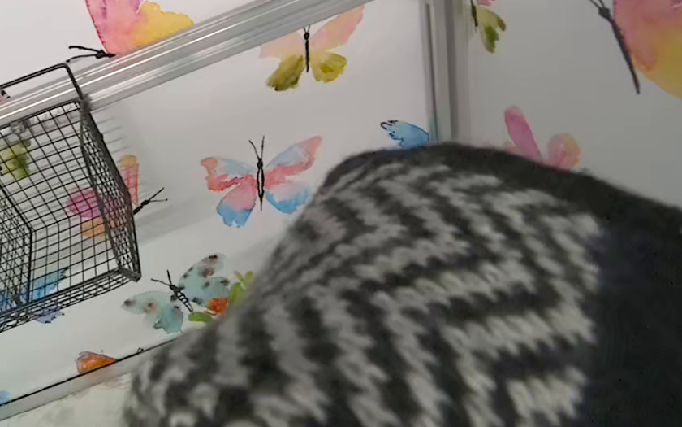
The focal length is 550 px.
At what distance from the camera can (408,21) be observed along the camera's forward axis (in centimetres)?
60.3

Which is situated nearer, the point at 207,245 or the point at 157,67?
the point at 157,67

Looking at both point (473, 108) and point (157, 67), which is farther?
point (473, 108)

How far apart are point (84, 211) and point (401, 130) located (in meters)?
0.39

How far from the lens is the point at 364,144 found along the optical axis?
2.267ft

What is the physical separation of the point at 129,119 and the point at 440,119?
35.5 centimetres

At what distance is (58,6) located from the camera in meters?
0.44

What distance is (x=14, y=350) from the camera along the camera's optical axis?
2.226ft

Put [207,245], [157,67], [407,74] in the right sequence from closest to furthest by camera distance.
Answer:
[157,67], [407,74], [207,245]

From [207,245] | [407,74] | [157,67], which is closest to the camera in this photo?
[157,67]

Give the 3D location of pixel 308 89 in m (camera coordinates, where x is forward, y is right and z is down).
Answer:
(0.609, -0.036, -0.128)

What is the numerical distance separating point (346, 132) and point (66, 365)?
49.1 centimetres

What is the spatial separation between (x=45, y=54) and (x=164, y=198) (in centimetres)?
21.9

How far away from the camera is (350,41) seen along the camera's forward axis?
591 millimetres

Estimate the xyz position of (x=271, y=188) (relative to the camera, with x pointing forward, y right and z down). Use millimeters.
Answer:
(679, -86, -29)

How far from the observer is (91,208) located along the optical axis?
1.905 ft

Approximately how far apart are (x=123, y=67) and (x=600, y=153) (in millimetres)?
408

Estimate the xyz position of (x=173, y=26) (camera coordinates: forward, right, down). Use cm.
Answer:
(49.8, -16.0, -17.0)

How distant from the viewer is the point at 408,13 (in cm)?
59.7

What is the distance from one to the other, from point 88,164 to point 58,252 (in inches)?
6.91

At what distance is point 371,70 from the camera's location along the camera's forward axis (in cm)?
62.7

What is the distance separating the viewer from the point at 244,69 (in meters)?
0.56
